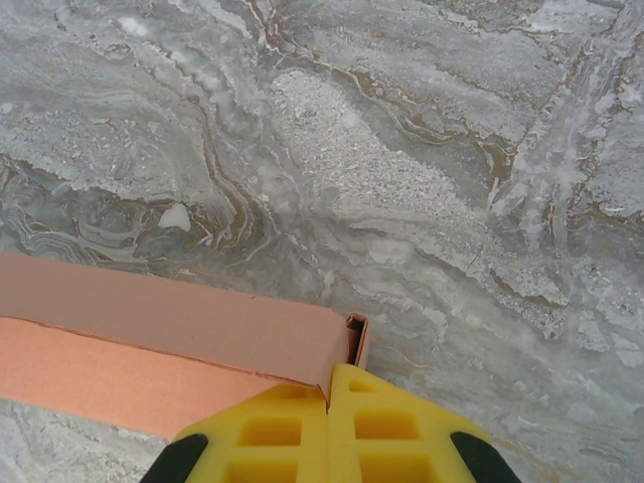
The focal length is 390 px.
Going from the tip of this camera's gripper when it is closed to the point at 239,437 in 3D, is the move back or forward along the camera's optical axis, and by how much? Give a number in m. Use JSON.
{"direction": "back", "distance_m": 0.027}

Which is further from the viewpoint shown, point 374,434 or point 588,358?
point 588,358

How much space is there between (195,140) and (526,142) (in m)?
0.211

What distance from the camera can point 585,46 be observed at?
253 millimetres

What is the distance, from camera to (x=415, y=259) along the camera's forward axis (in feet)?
0.717

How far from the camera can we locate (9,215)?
0.262 metres

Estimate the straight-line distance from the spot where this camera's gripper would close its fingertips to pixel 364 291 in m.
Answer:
0.125

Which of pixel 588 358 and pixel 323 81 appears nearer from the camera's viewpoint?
pixel 588 358

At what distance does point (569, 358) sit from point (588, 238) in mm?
66

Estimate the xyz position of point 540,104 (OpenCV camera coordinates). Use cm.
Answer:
(13.5, -8.6, 24.2)

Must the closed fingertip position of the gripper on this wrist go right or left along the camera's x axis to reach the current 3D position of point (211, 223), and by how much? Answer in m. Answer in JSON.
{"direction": "left", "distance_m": 0.070}

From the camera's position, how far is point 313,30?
0.286 metres

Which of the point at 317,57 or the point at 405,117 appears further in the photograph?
the point at 317,57

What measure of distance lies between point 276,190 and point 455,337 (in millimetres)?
133

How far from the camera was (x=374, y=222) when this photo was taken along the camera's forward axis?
22.9 cm

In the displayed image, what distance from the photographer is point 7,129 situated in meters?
0.289

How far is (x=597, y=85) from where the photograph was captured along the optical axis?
0.242 metres

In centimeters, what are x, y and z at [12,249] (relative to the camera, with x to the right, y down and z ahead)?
(-20.2, 0.5, 25.3)

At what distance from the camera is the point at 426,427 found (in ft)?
0.216

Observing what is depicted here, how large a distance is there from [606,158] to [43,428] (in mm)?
349

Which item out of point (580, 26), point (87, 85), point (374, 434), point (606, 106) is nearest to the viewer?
point (374, 434)

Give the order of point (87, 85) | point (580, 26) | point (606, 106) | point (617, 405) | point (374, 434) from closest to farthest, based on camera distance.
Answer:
point (374, 434), point (617, 405), point (606, 106), point (580, 26), point (87, 85)

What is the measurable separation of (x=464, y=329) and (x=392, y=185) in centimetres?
9.1

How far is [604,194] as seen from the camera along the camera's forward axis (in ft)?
0.714

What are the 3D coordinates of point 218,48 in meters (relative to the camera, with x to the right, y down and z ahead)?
(-0.078, -0.144, 0.291)

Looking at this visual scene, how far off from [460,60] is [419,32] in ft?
0.123

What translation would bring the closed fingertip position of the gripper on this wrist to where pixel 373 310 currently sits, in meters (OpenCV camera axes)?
(0.026, 0.001, 0.118)
